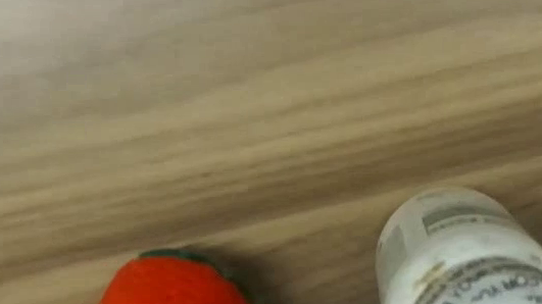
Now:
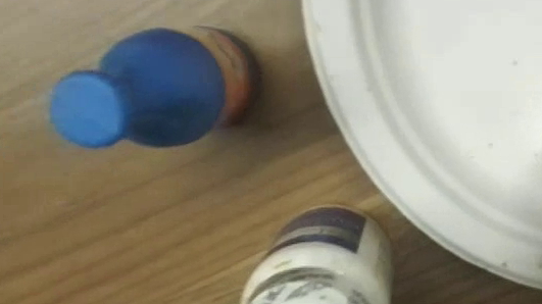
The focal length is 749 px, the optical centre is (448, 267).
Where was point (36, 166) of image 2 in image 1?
out of view
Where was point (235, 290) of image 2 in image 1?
out of view
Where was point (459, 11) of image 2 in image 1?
out of view
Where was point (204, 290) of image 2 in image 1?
out of view
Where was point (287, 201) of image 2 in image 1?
out of view
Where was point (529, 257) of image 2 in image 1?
out of view
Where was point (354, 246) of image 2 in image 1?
out of view
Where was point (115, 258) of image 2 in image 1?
out of view
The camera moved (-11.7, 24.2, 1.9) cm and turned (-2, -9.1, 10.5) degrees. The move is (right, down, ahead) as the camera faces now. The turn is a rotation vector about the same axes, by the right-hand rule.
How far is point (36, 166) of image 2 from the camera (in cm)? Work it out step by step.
Same point in image 1: out of view, so can't triangulate
Depth by eye ≈ 27.4 cm
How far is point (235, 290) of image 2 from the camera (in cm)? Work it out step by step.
Same point in image 1: out of view, so can't triangulate
Depth by eye ≈ 29.2 cm
